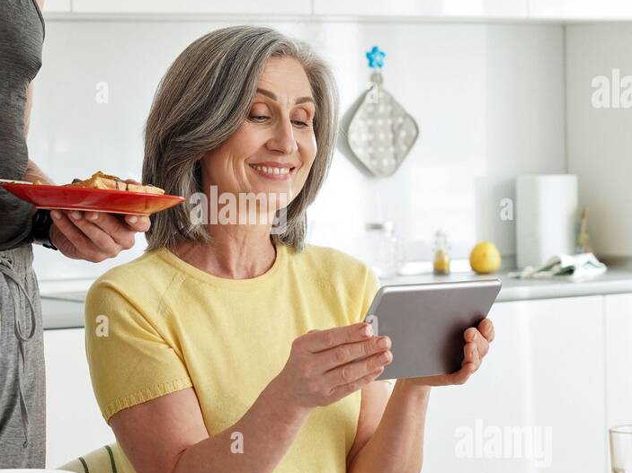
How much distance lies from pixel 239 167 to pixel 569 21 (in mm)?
2321

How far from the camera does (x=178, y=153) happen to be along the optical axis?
1.67 meters

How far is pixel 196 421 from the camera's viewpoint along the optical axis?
4.94 feet

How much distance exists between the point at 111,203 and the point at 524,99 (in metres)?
2.57

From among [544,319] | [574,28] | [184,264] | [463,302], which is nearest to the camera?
[463,302]

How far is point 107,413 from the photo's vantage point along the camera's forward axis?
1512 mm

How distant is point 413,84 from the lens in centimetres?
373

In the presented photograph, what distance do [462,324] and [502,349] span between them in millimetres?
1883

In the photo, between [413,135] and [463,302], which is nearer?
[463,302]

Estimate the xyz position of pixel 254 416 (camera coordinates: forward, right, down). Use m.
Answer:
(1.40, -0.06, 0.19)

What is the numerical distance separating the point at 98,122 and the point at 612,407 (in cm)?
147

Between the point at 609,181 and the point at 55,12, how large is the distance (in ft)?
5.47

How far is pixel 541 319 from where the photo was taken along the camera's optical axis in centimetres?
324

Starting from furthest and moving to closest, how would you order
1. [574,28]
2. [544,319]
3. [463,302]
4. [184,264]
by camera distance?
[574,28] → [544,319] → [184,264] → [463,302]

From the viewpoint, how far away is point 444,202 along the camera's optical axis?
3.79m

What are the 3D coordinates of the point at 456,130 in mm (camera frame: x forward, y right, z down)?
(3809, 397, -301)

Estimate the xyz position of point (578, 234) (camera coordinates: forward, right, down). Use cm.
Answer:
(381, 74, 0)

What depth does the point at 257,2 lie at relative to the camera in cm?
317

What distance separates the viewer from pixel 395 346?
1295 mm

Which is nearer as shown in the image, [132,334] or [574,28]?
[132,334]

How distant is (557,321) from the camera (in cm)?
327

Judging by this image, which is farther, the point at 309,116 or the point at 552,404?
the point at 552,404

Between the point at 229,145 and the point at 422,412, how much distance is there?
1.36 ft
